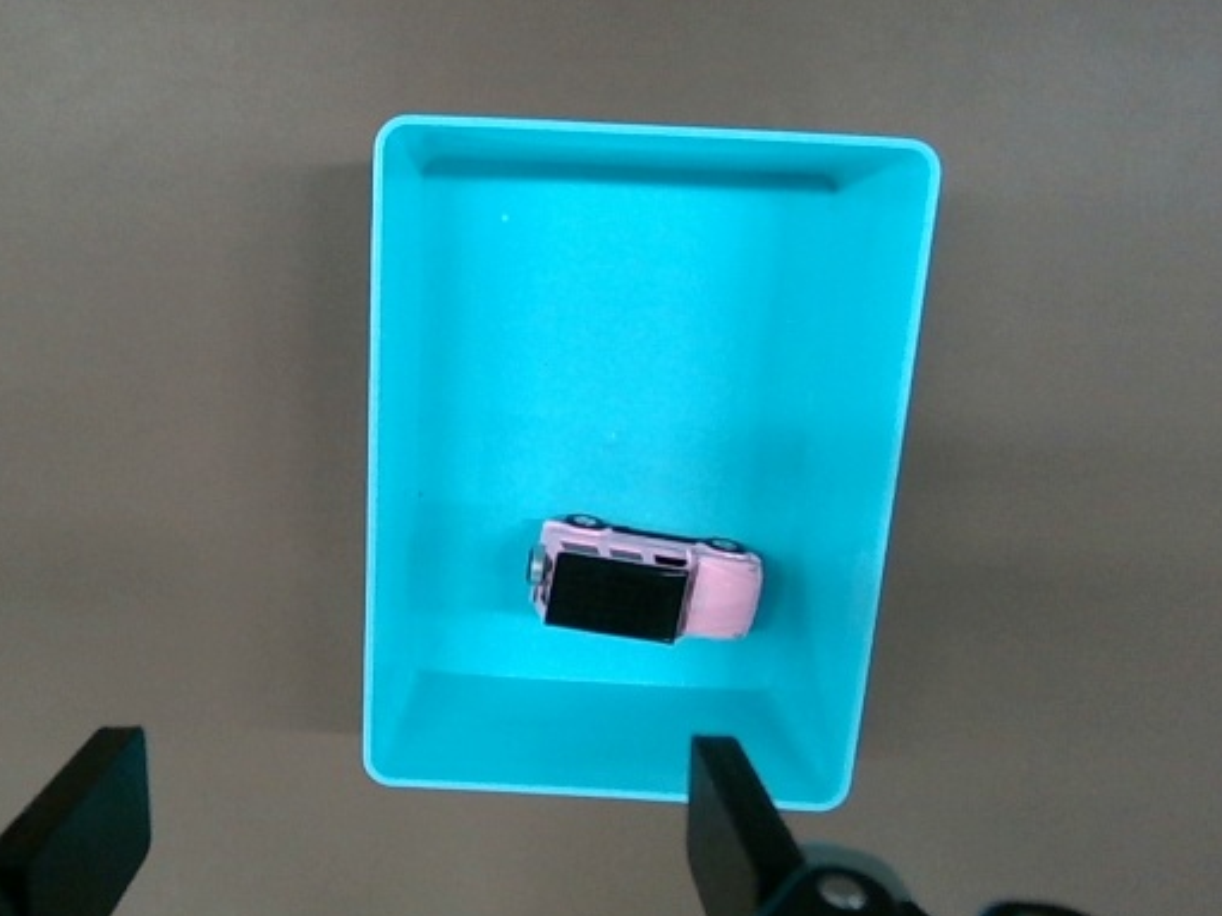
(1) How long is the pink jeep toy, as best you can tell, in inches?
Solution: 4.9
(2) Would a 1 inch slot accommodate the pink jeep toy widthwise? Write 1 for yes and 0 for no.
Solution: 0
(3) I want to know how far the turquoise plastic bin is from the camera. Answer in inches.
Solution: 19.8
